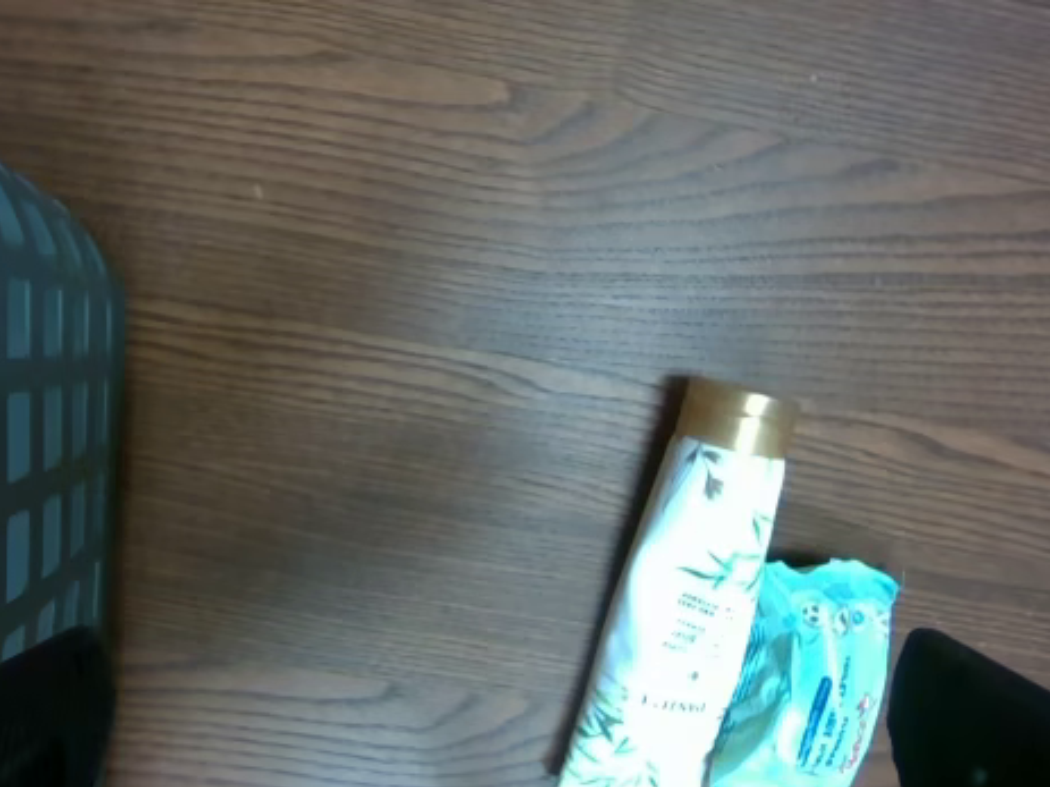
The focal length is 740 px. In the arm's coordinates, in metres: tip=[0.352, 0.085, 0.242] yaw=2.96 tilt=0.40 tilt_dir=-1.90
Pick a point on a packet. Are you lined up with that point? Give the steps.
Packet: pixel (797, 729)
Where the gripper would land: (454, 452)
Gap right in the picture ≈ 0.155 m
Gap up in the picture ≈ -0.122 m
Picture right, in the arm's axes = (cos(yaw), sin(yaw)) = (cos(2.96), sin(2.96)) = (-0.984, 0.181)
Picture up, in the arm's axes = (-sin(yaw), cos(yaw)) = (-0.181, -0.984)
Move = gap right × picture right + gap up × picture up = 0.155 × (-0.984, 0.181) + (-0.122) × (-0.181, -0.984) = (-0.130, 0.148) m
Goal = tip + move = (0.352, 0.085) + (-0.130, 0.148) = (0.222, 0.233) m
Distance to move = √((-0.130)² + 0.148²) = 0.197 m
Lined up (within 0.02 m)? 0.197 ≥ 0.02, so no
